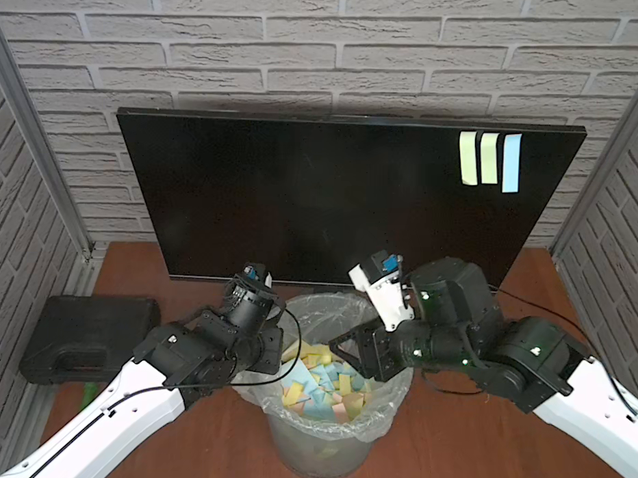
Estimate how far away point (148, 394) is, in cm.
47.6
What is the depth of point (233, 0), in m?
0.83
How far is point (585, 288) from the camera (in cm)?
115.8
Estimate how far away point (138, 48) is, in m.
0.89
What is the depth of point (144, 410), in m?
0.47
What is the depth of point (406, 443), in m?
0.92
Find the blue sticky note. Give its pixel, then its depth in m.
(512, 141), 0.647 m
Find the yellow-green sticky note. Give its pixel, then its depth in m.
(488, 143), 0.652 m
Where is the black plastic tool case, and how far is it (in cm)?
(69, 344), 96.0 cm
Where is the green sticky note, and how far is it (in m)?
(467, 139), 0.650 m
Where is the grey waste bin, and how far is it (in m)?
(323, 456), 0.771 m
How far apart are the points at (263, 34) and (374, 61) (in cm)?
20.8
